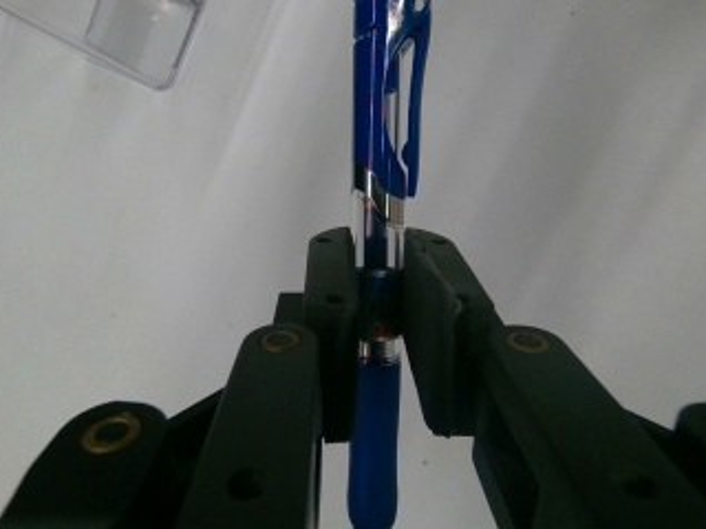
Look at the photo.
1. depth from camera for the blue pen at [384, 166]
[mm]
The camera is 92 mm from the blue pen at [384, 166].
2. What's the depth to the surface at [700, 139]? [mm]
177 mm, roughly.
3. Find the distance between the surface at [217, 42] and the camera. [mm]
The camera is 222 mm from the surface at [217, 42].
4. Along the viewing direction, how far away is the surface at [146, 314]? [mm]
That's 234 mm.
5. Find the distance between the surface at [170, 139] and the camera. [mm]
The surface at [170, 139] sits about 229 mm away.
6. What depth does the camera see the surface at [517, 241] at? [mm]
Depth: 193 mm.
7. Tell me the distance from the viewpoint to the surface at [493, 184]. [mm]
I'd say 195 mm.
